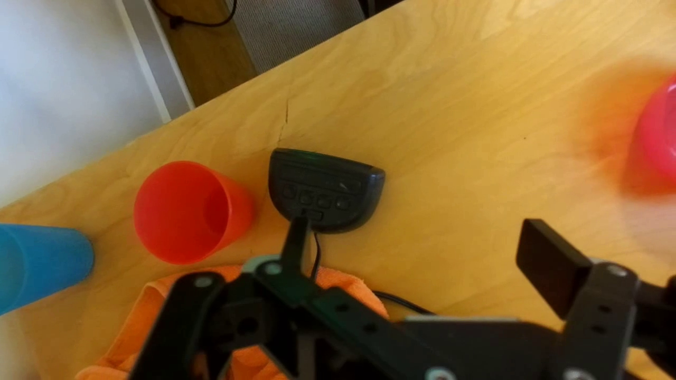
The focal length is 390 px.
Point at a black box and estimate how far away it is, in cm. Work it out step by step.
Position in the image: (327, 185)
Edges: (268, 182), (377, 205)
Size in the image = sqrt((377 - 268)^2 + (205 - 182)^2) = 111 px
True size: about 9.3 cm
Depth = focal length * true size / size in the image = 390 * 9.3 / 111 = 32.7 cm
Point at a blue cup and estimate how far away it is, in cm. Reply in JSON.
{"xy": [50, 264], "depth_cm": 32.2}
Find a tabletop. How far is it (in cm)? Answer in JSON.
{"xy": [449, 159], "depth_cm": 34.5}
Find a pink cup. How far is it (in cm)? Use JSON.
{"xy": [662, 134], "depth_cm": 29.9}
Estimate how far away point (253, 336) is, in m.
0.115
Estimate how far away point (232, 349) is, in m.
0.114
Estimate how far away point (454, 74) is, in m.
0.347
